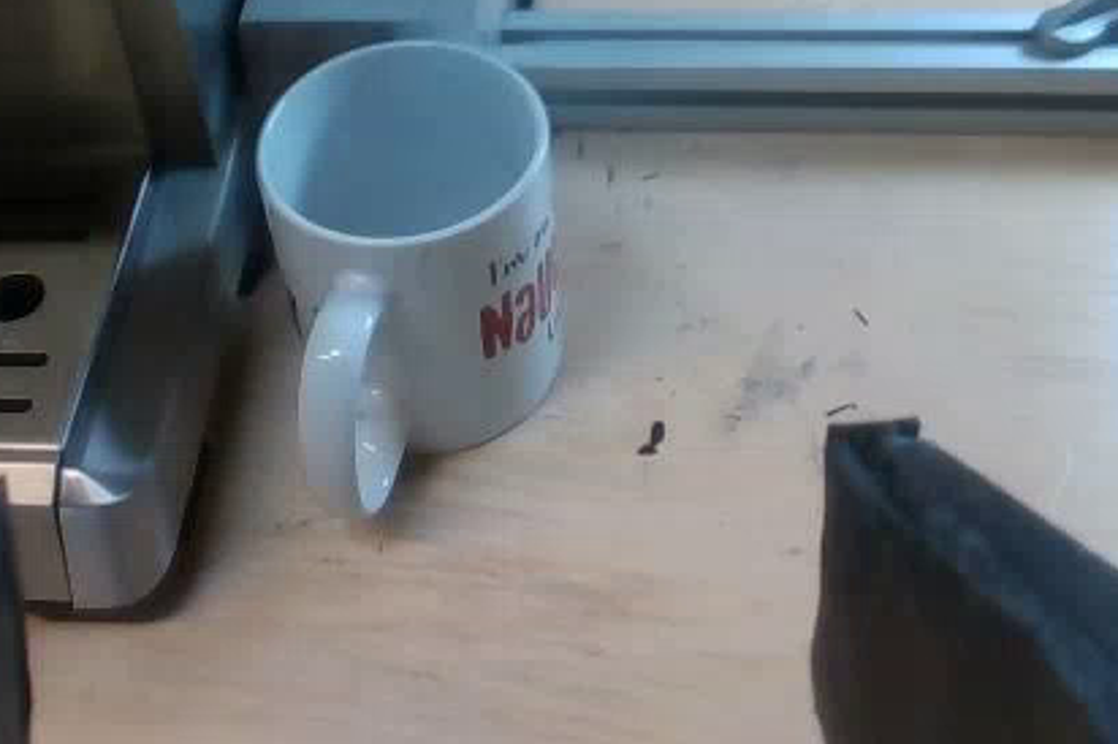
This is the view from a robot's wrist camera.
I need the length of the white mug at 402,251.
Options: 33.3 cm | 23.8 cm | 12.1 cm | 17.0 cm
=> 12.1 cm
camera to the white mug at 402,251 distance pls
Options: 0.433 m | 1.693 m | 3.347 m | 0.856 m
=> 0.433 m
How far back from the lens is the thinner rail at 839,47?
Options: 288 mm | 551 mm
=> 551 mm
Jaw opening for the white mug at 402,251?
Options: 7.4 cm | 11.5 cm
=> 7.4 cm
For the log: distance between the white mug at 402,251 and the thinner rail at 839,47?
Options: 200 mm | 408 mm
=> 200 mm
